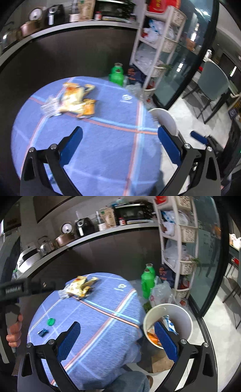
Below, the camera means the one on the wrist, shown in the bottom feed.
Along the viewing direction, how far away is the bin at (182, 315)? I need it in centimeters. 31.8
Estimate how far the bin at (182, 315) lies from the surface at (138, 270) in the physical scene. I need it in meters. 0.985
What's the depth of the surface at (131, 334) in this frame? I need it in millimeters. 207
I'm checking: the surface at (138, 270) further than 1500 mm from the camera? no
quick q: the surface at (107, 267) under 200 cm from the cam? yes
